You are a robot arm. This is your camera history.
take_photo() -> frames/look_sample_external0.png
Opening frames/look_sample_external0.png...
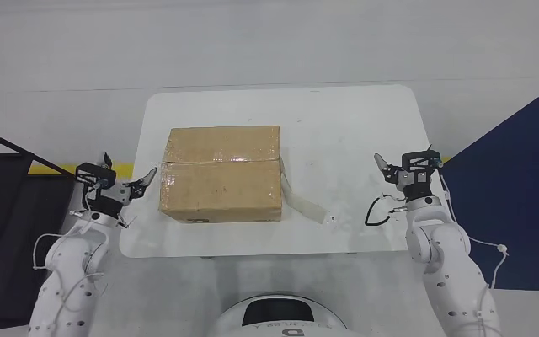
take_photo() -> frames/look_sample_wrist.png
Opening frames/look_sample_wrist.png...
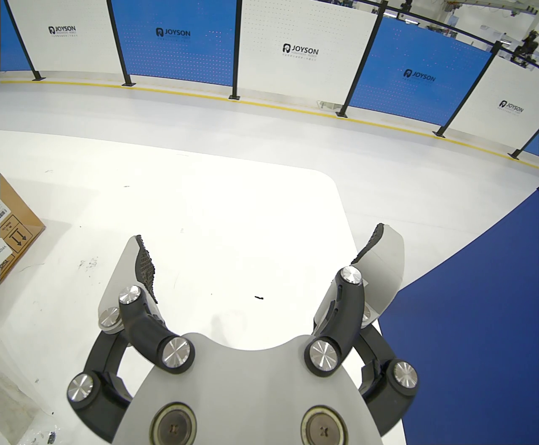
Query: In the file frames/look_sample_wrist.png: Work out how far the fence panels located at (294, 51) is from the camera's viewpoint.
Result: 7.0ft
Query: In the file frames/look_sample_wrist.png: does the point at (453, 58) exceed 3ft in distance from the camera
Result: Yep
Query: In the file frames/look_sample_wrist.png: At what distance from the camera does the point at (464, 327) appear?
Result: 1.6ft
